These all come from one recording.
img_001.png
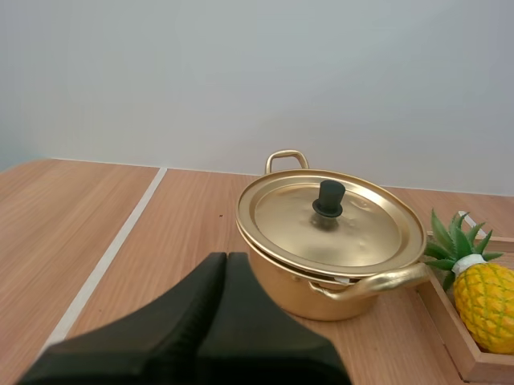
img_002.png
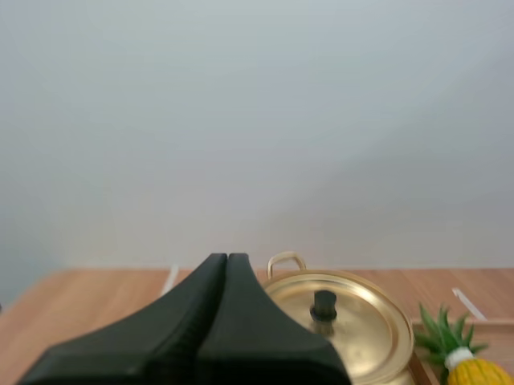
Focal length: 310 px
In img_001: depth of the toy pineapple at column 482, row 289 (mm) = 241
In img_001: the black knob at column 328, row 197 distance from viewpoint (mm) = 274
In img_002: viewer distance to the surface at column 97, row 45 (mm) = 410
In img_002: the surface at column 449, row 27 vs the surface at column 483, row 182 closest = surface at column 449, row 27
